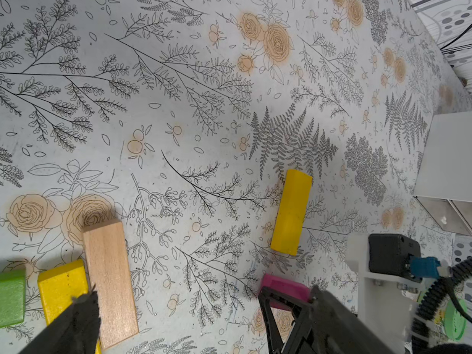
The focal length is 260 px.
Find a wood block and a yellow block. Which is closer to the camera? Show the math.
Wood block: at (105, 247), depth ~ 20.0 cm
Yellow block: at (298, 181), depth ~ 30.3 cm
Depths: 20.0 < 30.3
Closer to the camera: wood block
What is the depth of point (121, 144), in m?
0.217
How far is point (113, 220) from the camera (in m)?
0.206
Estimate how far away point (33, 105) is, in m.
0.186
